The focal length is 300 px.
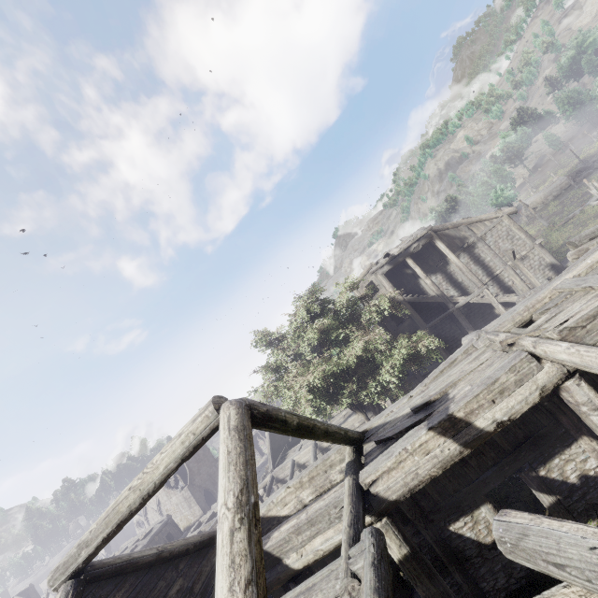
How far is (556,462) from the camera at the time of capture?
8.04 m

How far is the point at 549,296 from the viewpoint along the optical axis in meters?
7.65

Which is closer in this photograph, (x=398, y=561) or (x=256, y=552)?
(x=256, y=552)

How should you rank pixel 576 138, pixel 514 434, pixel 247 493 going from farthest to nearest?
pixel 576 138
pixel 514 434
pixel 247 493

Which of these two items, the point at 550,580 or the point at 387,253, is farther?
the point at 387,253

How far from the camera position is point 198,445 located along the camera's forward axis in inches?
187

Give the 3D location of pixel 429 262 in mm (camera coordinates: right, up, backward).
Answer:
(10101, 2860, -23172)

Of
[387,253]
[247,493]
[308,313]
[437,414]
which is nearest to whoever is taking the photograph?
[247,493]

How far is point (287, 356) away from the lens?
17703 millimetres

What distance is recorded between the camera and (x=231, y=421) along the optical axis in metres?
4.27

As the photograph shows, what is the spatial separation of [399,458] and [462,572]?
5429 millimetres

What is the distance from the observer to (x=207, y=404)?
185 inches

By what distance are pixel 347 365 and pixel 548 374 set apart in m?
8.82

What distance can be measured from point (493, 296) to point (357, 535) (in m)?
19.6

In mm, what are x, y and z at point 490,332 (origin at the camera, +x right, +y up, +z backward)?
(5088, -883, -7961)

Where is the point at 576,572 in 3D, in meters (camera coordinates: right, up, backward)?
(2.17, -2.14, -2.34)

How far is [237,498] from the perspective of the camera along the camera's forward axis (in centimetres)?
327

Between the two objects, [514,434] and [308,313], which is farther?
[308,313]

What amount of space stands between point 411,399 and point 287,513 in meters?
5.14

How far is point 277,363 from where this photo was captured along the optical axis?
16641mm

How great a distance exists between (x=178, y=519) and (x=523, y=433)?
1826 inches

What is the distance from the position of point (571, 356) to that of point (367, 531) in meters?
4.39

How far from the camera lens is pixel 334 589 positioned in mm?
4371
